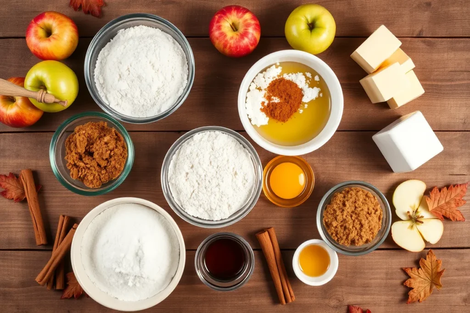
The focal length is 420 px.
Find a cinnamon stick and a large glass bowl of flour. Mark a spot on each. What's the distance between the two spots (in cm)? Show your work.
Cinnamon stick: at (271, 262), depth ~ 63.4 cm
Large glass bowl of flour: at (139, 68), depth ~ 59.1 cm
Gap in the image plane ~ 34.5 cm
Depth gap = 63.4 - 59.1 = 4.3 cm
Straight-line distance = sqrt(gap in the image plane**2 + depth gap**2) = sqrt(34.5**2 + 4.3**2) = 34.8 cm
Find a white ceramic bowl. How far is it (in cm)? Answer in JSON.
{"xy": [324, 75], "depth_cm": 62.9}
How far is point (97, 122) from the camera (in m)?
0.619
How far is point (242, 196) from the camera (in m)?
0.615
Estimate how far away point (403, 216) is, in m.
0.650
